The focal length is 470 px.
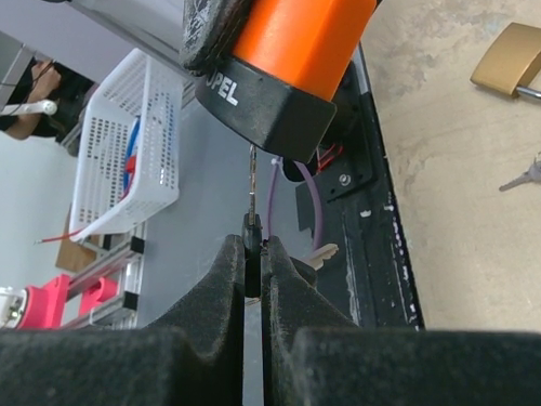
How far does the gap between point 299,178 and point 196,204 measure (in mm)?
242

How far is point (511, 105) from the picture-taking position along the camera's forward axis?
0.442 meters

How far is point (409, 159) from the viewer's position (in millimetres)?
507

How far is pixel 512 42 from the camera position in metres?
0.443

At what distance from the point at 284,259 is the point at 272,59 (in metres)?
0.049

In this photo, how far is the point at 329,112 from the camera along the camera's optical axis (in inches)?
4.27

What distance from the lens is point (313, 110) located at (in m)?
0.106

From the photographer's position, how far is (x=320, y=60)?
0.105 m

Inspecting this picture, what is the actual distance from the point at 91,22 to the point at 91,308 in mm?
570

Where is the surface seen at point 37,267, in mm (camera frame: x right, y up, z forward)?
(-1285, -357, 2553)

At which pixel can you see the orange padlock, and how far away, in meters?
(309, 14), 0.103 meters

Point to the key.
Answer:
(252, 198)

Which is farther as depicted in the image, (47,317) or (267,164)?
(47,317)

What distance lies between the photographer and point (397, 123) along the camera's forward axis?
53.9 cm

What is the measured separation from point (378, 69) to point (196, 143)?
0.395 meters

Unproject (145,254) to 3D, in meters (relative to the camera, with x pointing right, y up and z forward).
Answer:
(-0.230, -0.095, 0.862)

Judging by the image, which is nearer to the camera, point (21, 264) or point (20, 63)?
point (20, 63)

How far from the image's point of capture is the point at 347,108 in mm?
569

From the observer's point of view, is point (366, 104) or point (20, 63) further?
point (20, 63)
